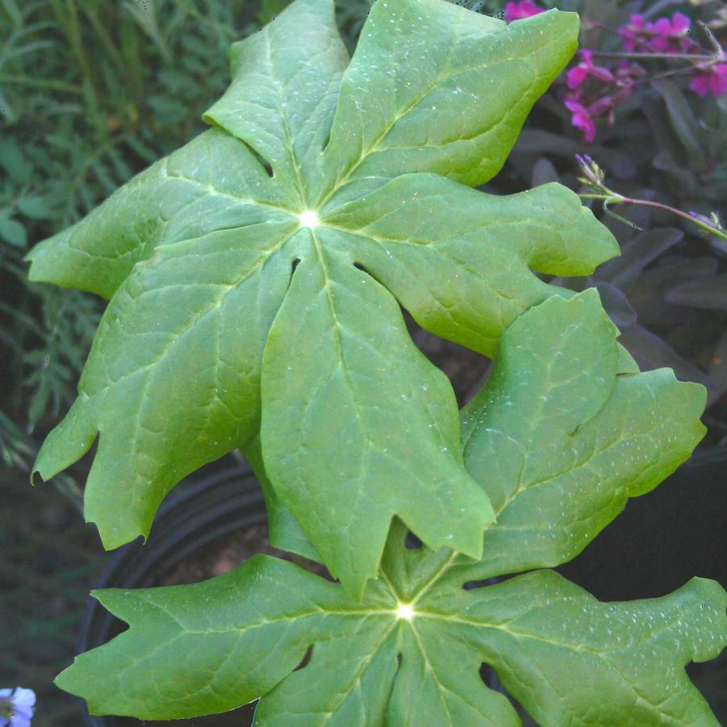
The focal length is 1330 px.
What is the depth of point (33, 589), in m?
0.865
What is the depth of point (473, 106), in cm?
52.1
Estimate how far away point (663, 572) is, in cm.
72.4
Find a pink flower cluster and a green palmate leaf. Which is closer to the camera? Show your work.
Pink flower cluster: at (595, 94), depth ≈ 71.8 cm
Green palmate leaf: at (430, 595), depth ≈ 52.9 cm
Compare the depths: 52.9 < 71.8
Closer: green palmate leaf
